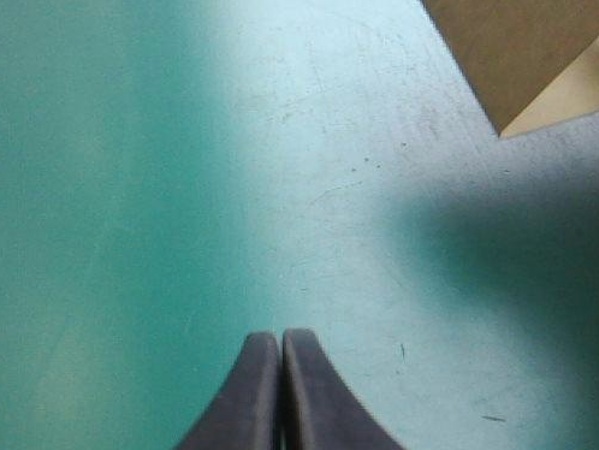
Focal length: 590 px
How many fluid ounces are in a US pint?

16 US fluid ounces

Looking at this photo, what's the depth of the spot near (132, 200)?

Roughly 35cm.

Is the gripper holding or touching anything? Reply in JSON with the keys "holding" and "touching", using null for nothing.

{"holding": null, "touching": null}

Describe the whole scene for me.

A smooth teal-green surface with scuffs and small dark marks fills most of the view, with a pale reflection running across it. Part of a brown, cardboard-like object with a lighter tan side shows at the top right. The dark tips of a gripper, pressed together, point up from the bottom edge.

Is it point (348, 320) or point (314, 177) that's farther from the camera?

That would be point (314, 177).

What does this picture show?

It shows a dark, closed gripper over a scuffed teal-green surface, with the corner of a brown cardboard-like object at the top right.

